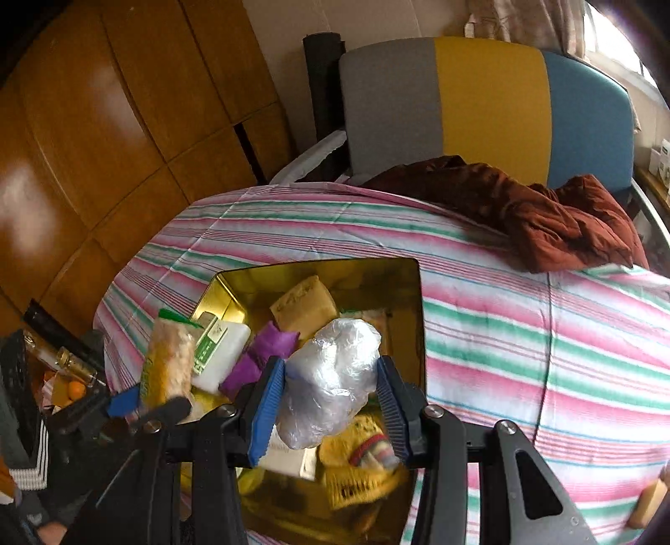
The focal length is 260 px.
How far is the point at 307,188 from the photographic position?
1.832ft

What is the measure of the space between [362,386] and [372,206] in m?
0.387

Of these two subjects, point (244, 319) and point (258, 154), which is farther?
point (258, 154)

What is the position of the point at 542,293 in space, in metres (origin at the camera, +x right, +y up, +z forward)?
(0.262, 0.000, 0.237)

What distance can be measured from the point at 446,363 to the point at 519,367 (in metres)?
0.080

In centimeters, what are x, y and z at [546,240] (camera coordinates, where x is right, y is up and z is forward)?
(27.6, 6.7, 23.7)

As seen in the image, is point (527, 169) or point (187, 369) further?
point (527, 169)

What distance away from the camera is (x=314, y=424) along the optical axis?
11.1 centimetres

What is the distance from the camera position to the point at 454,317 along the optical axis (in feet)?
0.853

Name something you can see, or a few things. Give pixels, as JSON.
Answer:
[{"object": "crumpled clear plastic bag", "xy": [331, 377]}]

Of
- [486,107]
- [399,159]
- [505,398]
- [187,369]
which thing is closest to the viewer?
[187,369]

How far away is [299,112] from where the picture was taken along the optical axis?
3.841ft

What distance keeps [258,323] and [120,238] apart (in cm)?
76.9

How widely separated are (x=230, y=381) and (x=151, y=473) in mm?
216

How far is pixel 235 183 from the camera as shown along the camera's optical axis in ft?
3.369

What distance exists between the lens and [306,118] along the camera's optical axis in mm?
1194

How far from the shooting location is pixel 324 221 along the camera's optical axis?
0.446 m

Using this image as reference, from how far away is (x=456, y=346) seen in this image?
239mm
